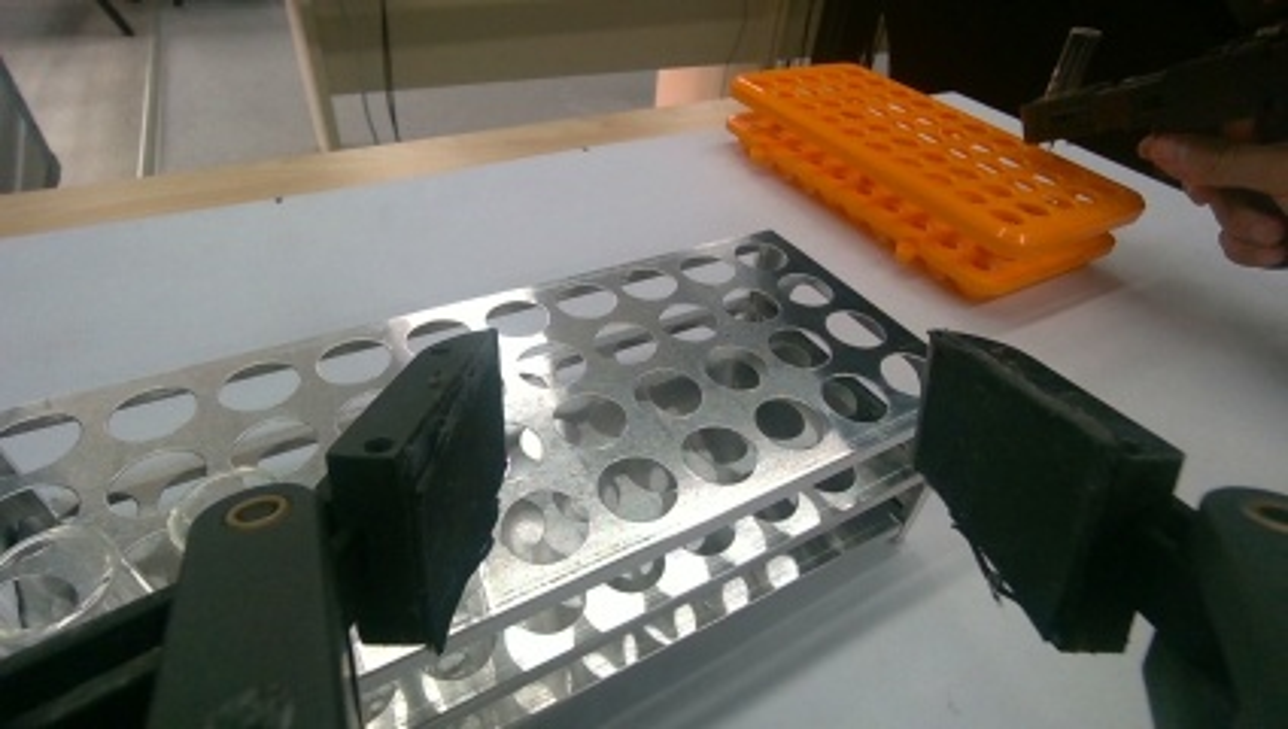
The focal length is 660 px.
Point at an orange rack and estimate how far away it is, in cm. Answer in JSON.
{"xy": [985, 211], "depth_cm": 33.4}
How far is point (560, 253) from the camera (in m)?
0.361
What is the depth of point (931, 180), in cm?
36.5
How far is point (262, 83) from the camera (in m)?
2.328
